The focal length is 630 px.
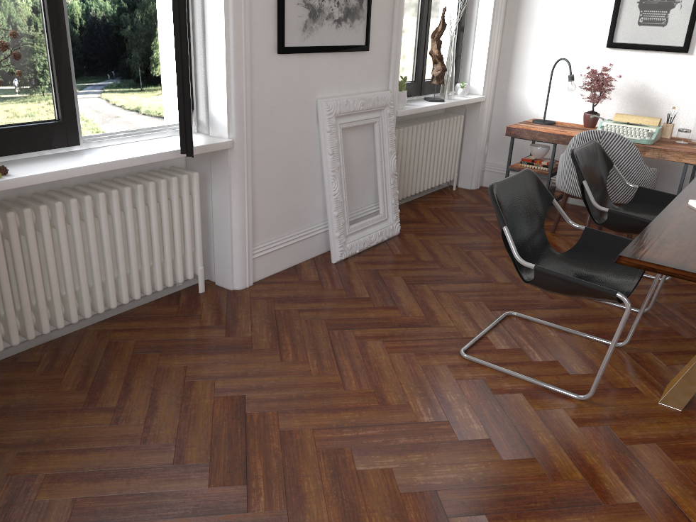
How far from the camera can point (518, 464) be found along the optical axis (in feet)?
7.85

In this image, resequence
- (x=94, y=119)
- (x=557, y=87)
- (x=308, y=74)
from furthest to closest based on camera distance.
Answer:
(x=94, y=119) > (x=557, y=87) > (x=308, y=74)

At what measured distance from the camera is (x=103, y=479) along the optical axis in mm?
2212

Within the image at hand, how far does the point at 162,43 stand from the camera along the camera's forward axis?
3.56 m

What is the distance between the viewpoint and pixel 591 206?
391 centimetres

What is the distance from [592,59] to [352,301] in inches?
134

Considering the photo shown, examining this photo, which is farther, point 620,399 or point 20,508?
point 620,399

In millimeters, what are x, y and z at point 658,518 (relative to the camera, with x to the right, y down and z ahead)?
(1076, 893, 2163)

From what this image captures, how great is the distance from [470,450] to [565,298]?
5.71 feet

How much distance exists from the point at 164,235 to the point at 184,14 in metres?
1.20

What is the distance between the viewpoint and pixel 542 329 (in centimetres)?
348

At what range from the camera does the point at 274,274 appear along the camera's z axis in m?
4.03

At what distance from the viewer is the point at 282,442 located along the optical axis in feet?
8.03

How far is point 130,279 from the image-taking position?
3.31 meters

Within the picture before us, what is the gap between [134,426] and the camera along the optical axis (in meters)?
2.50

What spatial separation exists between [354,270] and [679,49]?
3.29 m

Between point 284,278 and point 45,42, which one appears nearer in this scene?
point 45,42

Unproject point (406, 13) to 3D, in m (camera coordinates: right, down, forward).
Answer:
(0.47, -1.96, 5.05)

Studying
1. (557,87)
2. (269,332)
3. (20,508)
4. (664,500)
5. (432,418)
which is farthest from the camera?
(557,87)

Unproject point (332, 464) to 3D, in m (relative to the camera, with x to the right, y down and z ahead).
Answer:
(-0.06, 0.77, 2.34)

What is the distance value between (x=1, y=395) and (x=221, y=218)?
1480 mm

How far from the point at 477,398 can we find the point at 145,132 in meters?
2.16

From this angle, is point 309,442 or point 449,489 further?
point 309,442
